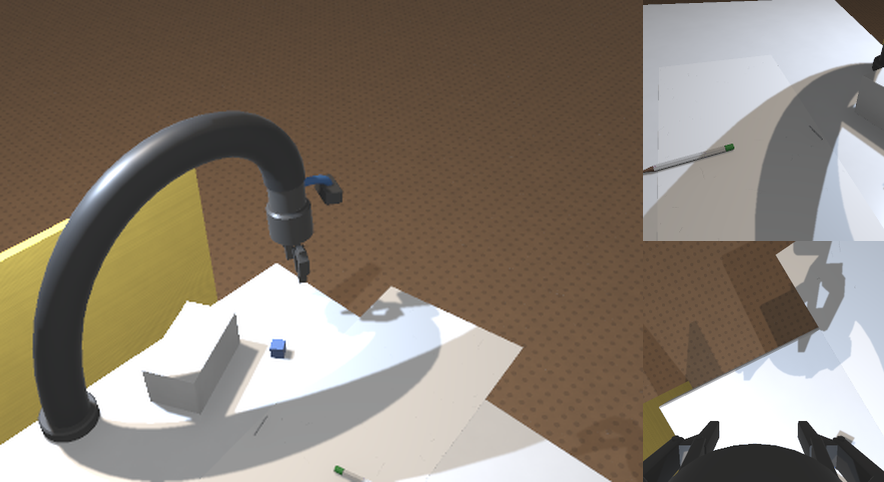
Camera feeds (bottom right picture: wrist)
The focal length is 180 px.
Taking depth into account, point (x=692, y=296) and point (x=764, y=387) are 859 mm apart.
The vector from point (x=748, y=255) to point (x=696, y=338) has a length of 498 mm.
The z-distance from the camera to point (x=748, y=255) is 910 mm.
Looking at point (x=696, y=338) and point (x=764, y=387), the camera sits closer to point (x=764, y=387).
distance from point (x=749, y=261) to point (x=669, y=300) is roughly 451 mm
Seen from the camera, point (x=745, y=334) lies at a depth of 935 mm.
